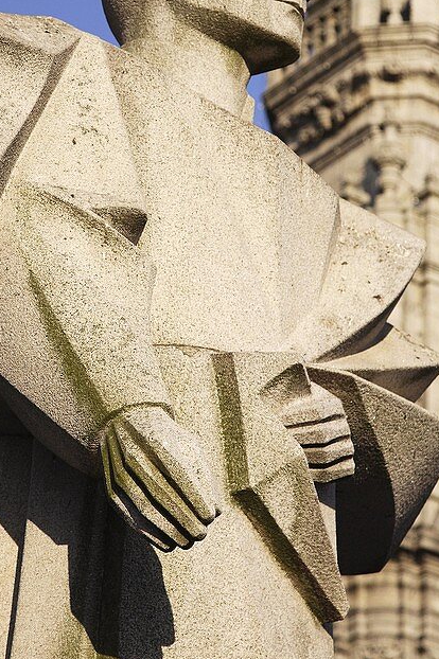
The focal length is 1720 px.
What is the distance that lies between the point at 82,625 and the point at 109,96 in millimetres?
1027

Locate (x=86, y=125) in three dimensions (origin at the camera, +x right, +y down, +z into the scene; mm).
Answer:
(-256, -392, 3304)

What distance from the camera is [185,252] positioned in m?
3.42

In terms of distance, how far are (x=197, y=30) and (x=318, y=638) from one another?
132cm

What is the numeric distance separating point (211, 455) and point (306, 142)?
77.4 feet

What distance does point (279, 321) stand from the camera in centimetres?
348

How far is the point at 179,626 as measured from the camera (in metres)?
3.08

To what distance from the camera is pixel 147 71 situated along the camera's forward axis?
3542mm

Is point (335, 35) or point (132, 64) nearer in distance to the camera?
point (132, 64)

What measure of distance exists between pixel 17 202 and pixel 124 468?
56 centimetres

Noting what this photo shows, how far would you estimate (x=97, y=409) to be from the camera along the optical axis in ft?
9.50

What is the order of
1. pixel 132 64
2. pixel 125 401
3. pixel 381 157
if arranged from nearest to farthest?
pixel 125 401 < pixel 132 64 < pixel 381 157

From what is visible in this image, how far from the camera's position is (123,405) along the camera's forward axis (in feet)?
9.48

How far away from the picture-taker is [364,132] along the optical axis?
1003 inches

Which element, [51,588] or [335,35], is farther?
[335,35]

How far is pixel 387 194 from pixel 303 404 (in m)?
20.8

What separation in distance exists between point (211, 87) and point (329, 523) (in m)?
0.98

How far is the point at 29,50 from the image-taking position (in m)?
3.33

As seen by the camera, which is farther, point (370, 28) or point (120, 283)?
point (370, 28)

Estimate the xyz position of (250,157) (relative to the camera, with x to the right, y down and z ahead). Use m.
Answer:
(0.07, -0.36, 3.58)

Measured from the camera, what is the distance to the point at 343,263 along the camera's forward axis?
3687mm

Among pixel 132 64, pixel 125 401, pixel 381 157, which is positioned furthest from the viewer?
pixel 381 157

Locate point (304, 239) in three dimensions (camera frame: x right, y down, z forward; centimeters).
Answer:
(18, -19, 363)
